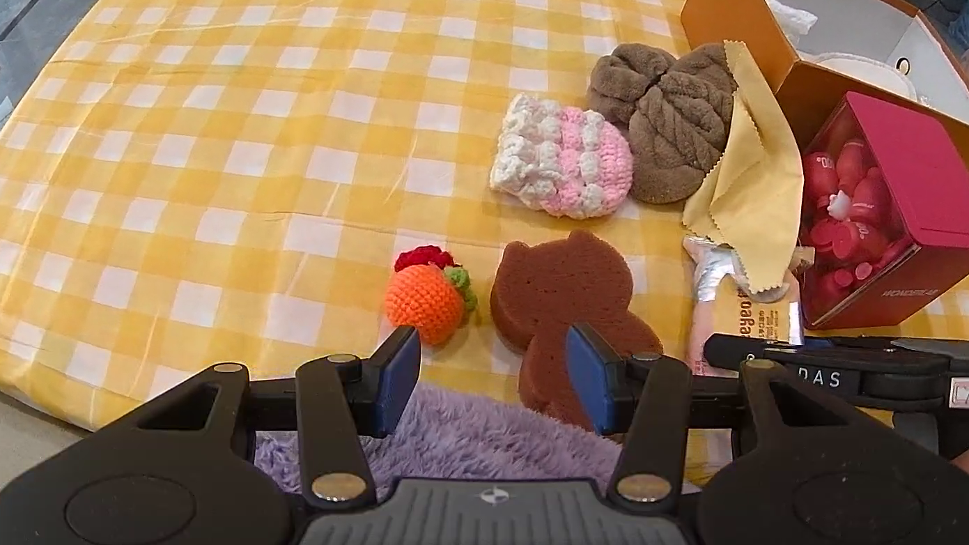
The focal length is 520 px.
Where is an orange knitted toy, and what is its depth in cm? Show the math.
Pixel: (430, 298)
Opposite edges: (395, 269), (460, 323)
Size in pixels = √((460 - 395)² + (323 - 269)²) = 85 px
Real size ≈ 4.4 cm
Depth = focal length × real size / size in pixels = 520 × 4.4 / 85 = 26.9 cm
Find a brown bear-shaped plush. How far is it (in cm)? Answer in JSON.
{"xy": [554, 286], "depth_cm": 27.2}
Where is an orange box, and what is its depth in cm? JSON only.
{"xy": [864, 21], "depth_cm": 45.1}
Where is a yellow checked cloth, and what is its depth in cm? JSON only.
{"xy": [280, 106], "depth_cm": 36.4}
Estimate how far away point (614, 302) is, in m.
0.27
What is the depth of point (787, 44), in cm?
29.9
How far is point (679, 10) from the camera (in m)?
0.51
